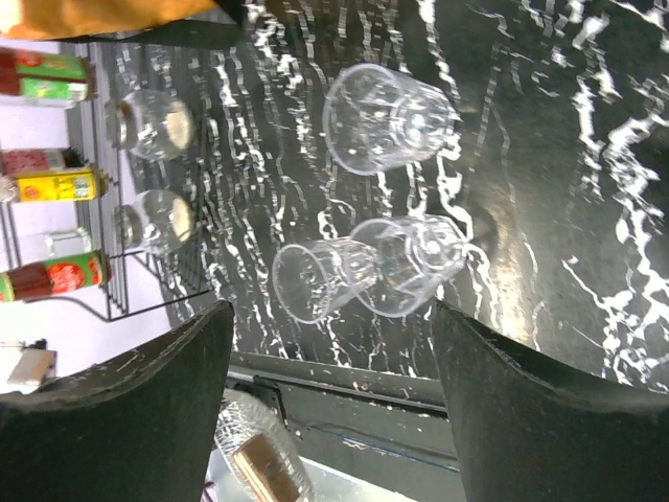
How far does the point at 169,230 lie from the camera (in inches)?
25.75

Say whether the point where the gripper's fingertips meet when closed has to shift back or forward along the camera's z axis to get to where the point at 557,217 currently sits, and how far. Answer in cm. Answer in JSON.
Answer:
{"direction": "forward", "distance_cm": 17.5}

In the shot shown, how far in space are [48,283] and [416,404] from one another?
52.1 cm

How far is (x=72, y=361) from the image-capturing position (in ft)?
2.59

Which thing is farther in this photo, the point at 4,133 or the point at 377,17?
the point at 4,133

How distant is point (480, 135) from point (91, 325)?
813mm

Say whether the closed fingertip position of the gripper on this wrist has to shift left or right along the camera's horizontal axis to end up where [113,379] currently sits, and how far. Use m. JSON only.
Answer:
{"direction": "left", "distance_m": 0.041}

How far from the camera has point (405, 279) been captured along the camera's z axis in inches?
17.08

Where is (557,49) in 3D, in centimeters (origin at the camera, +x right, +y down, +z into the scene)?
(16.1, -15.2, 29.8)

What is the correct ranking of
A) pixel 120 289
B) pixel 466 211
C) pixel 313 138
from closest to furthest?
pixel 466 211, pixel 313 138, pixel 120 289

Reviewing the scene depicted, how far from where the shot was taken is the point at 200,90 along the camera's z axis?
61.6 centimetres

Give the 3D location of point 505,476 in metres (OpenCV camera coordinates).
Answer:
(0.034, 0.046, 0.084)

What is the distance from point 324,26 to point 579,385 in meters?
0.46

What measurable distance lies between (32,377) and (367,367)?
1.105ft

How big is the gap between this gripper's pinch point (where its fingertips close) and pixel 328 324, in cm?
39.5

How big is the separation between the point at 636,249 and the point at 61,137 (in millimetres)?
952

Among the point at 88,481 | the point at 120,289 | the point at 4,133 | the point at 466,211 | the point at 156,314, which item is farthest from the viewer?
the point at 156,314

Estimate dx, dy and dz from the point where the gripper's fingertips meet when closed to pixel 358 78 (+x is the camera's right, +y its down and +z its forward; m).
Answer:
(0.017, -0.161, 0.178)

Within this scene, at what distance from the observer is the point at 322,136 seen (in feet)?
1.55

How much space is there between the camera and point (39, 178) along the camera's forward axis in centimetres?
51.4

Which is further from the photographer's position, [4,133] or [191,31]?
[4,133]

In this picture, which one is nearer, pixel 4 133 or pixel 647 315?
pixel 647 315

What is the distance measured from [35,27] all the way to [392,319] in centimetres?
44.2

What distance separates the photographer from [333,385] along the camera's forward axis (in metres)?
0.56

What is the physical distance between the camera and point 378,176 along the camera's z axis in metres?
0.43

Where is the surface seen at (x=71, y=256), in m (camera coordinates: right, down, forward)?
(-0.395, 0.002, 0.600)

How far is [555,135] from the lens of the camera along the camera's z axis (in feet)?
1.02
